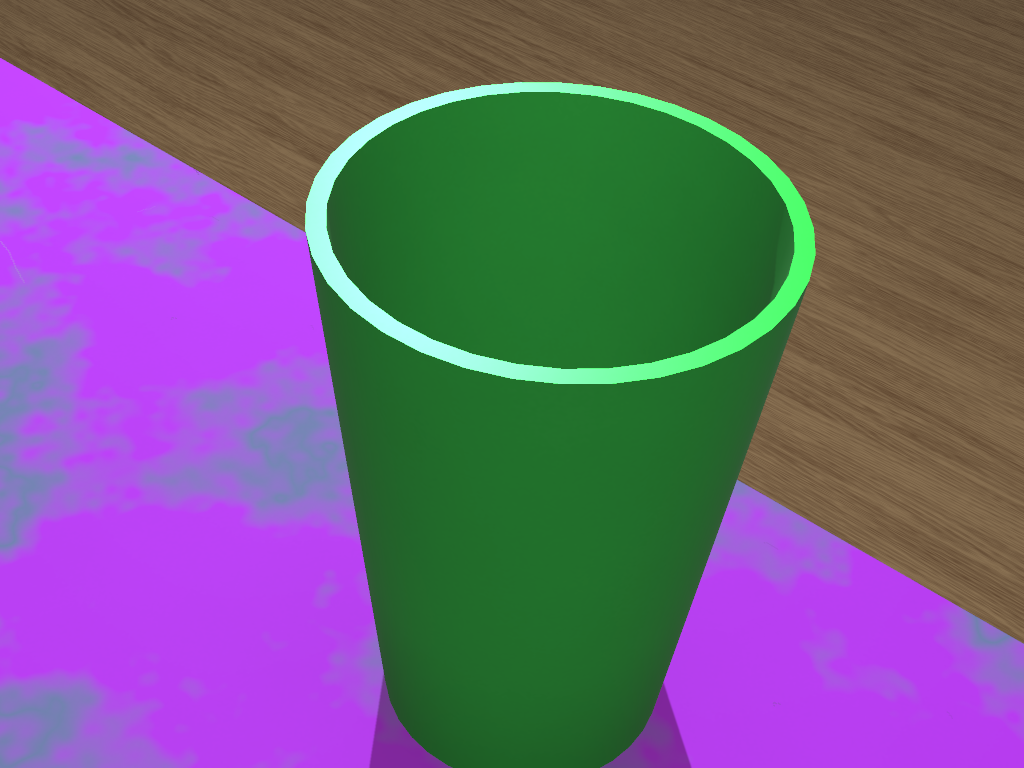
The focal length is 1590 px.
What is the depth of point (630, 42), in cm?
204.0
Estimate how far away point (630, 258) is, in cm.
27.1
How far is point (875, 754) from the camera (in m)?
0.291
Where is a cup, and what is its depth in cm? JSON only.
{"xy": [538, 472], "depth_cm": 21.8}
